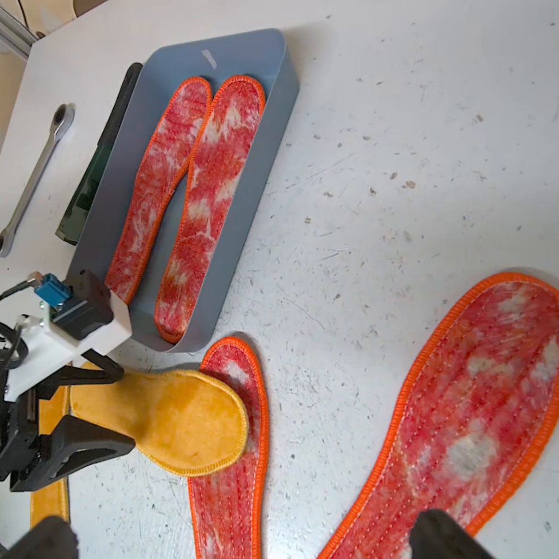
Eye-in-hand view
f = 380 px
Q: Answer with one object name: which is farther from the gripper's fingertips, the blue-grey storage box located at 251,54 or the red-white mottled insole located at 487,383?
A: The blue-grey storage box.
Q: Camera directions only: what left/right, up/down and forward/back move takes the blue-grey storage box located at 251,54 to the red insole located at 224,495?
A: Left by 2.3 cm; down by 35.0 cm; back by 6.0 cm.
